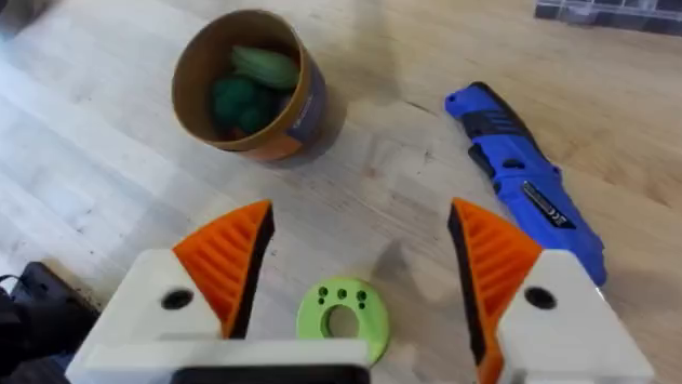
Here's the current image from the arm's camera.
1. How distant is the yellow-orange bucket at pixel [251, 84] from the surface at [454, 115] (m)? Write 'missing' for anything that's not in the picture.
0.207
